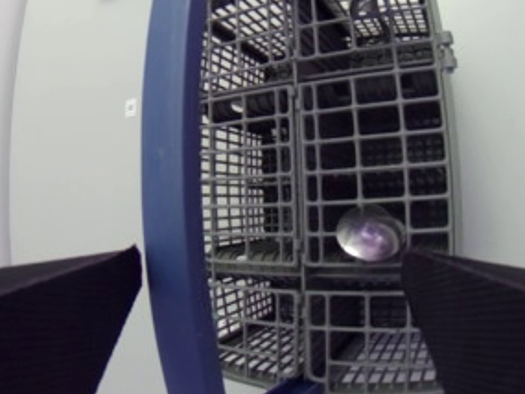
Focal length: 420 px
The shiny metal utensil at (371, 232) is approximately 3 centimeters in width.
